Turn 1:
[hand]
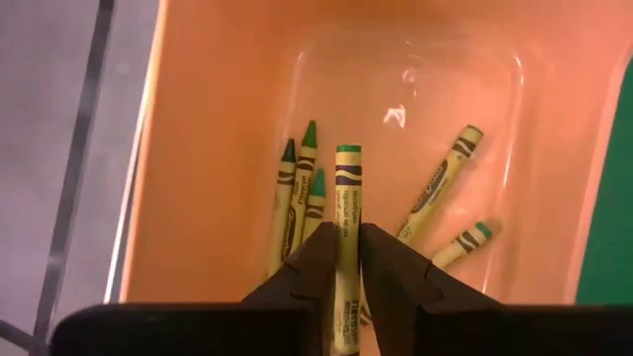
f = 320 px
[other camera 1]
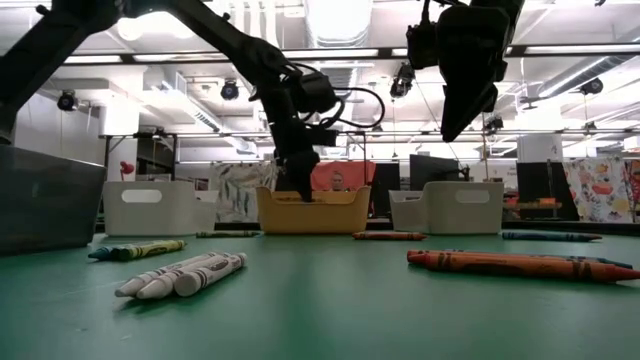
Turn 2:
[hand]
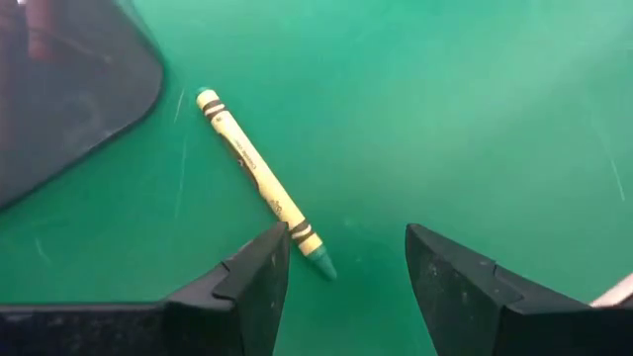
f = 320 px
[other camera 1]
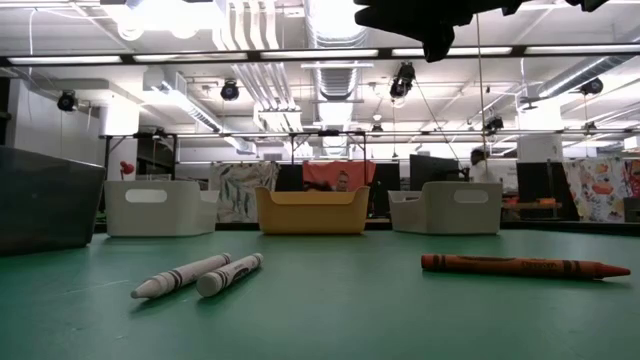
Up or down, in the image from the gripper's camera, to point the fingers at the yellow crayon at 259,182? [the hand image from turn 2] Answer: up
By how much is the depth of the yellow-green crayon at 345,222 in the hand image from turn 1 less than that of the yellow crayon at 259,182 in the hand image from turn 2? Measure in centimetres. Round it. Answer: 2 cm
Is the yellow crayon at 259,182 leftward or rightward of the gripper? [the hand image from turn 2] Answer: left
